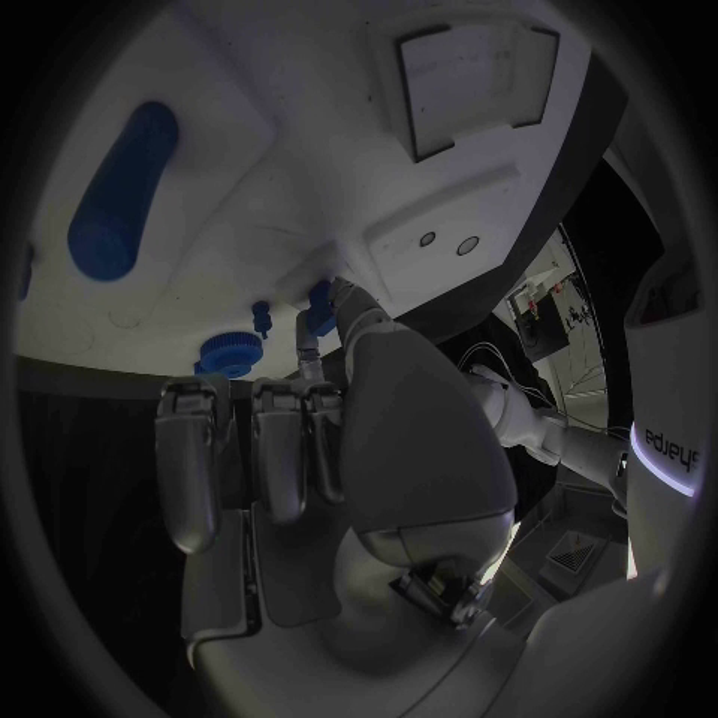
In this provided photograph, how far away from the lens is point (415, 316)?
30.1 cm

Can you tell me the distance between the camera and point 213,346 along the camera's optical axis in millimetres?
150

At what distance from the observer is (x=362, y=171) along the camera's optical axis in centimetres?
8.0

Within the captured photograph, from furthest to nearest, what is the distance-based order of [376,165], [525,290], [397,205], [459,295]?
[525,290]
[459,295]
[397,205]
[376,165]

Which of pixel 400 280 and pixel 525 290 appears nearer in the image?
pixel 400 280

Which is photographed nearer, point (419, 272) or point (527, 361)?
point (419, 272)

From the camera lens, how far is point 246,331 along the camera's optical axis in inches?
6.56

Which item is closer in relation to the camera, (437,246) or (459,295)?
(437,246)

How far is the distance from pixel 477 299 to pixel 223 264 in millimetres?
402

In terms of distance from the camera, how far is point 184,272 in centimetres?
8.5

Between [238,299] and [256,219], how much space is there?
6.1cm

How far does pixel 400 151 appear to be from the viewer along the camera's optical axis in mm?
74

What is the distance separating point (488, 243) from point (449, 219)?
3.05 inches

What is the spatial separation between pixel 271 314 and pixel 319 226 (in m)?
0.08

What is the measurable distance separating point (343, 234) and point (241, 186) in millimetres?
63

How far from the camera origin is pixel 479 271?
21.5 cm

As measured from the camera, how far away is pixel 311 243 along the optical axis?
4.38 inches

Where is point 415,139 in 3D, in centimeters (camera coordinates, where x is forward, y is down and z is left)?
(5.3, -6.2, -2.2)

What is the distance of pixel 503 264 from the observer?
0.23m

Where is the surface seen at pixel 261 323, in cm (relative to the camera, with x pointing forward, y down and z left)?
(13.9, -2.1, 6.9)

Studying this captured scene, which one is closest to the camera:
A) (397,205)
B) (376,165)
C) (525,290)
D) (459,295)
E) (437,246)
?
(376,165)

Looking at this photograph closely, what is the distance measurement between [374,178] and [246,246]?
7.3 centimetres

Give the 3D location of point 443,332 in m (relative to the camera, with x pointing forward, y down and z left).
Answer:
(0.494, -0.055, -0.234)
